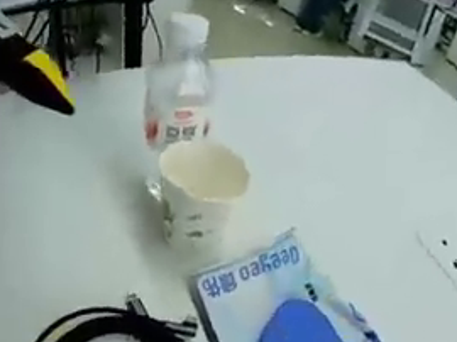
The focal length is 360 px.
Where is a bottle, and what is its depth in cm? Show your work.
Location: (178, 105)
Edge pixels: (144, 104), (210, 104)
Size in the image = 210 - 144 = 66 px
Physical size ≈ 5.4 cm
Distance = focal length × physical size / size in the image = 360 × 5.4 / 66 = 29.5 cm
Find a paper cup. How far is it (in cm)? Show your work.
Location: (203, 175)
Edge pixels: (203, 141), (203, 246)
Size in the image = 246 - 141 = 105 px
Physical size ≈ 8.7 cm
Distance = focal length × physical size / size in the image = 360 × 8.7 / 105 = 29.8 cm
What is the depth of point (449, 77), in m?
3.219
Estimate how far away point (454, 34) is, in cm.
335.0
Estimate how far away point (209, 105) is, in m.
0.279
